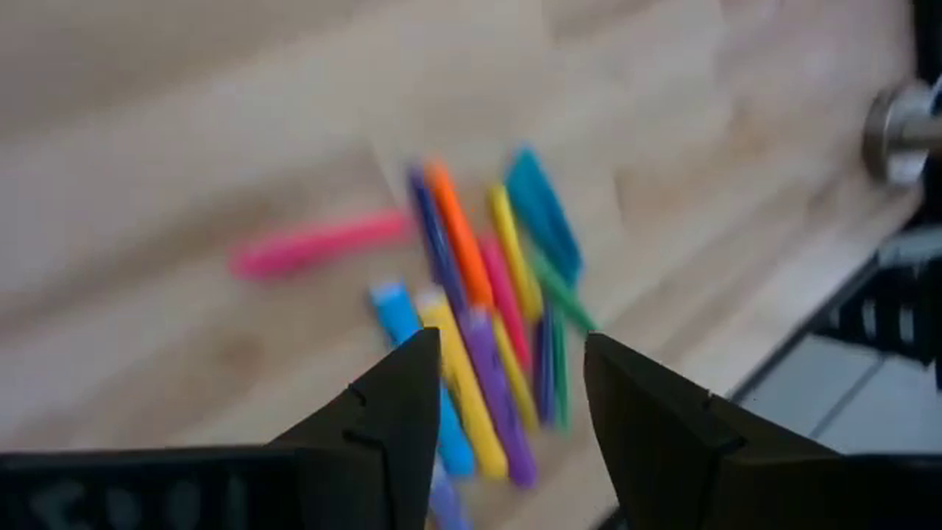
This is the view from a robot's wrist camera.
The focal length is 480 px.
**Question:** Checking alignment with the yellow-orange marker located at (521,274): does the arm go left or right? Tell me briefly.
**Answer:** Should be right.

**Question:** Must the end effector translate rightward to align with the yellow marker located at (433,308)?
**Answer:** no

**Question:** Straight-line distance, gripper fingertips to the pink marker located at (495,264), in mm? Tell me briefly.
**Answer:** About 161 mm straight-line.

**Question:** If I'm looking through this camera, how far away is the yellow marker located at (433,308), in mm? Tell me briefly.
**Answer:** Maybe 249 mm.

**Question:** Along the gripper's pointing direction, how far is the fingertip plane from the yellow-orange marker located at (521,274), in mm? Tell me briefly.
**Answer:** 165 mm.

